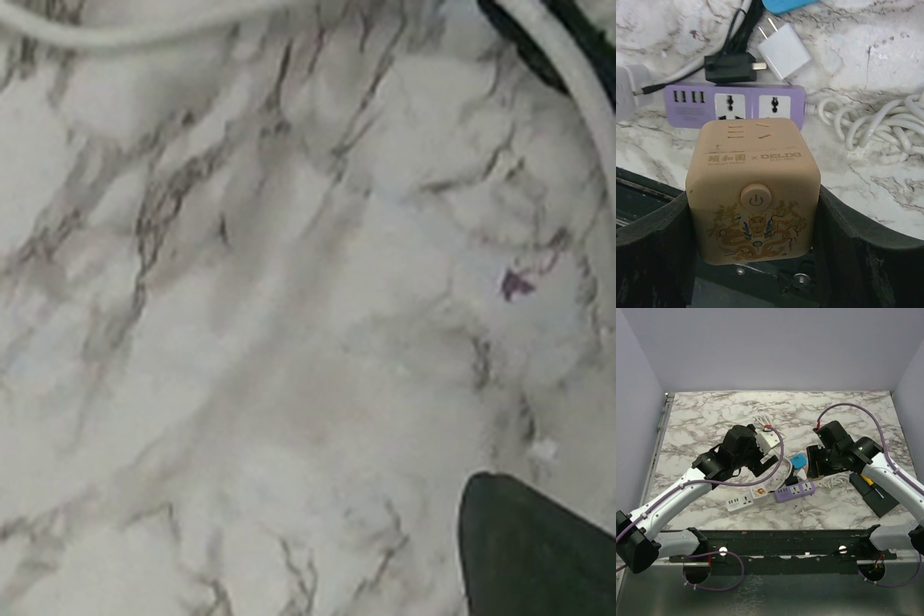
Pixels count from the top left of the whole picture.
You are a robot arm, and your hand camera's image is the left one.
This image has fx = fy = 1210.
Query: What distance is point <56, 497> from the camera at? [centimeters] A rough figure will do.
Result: 36 cm.
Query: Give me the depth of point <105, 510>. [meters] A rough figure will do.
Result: 0.36 m.
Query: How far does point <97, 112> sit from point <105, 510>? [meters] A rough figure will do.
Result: 0.12 m.
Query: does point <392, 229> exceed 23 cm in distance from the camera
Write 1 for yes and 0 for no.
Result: 1
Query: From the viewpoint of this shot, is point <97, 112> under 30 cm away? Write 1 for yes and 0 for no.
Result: 0
